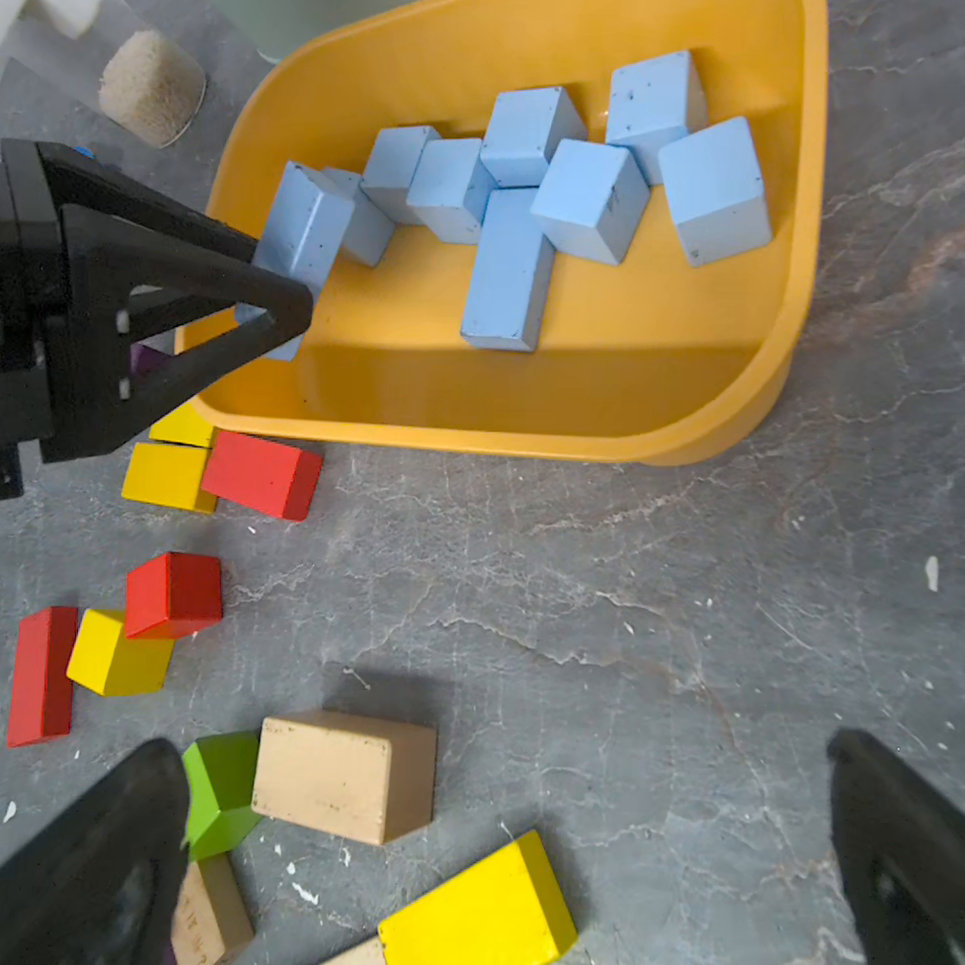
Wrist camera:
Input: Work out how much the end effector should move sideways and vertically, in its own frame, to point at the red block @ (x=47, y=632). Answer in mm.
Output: left by 242 mm, down by 173 mm
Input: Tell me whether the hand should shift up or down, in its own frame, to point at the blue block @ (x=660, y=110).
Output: up
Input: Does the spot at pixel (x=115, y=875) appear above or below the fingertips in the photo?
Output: below
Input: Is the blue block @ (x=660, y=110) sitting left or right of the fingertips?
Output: right
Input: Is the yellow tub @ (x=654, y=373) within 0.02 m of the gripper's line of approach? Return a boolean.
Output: false
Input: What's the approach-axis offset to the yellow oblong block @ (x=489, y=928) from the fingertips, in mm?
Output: approx. 50 mm
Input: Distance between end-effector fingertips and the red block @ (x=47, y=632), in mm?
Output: approx. 354 mm
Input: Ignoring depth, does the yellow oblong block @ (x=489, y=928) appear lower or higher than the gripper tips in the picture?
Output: lower
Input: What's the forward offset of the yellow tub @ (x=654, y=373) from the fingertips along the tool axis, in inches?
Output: approx. 6.1 in
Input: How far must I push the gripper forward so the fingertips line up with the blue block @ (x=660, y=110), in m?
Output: approx. 0.188 m
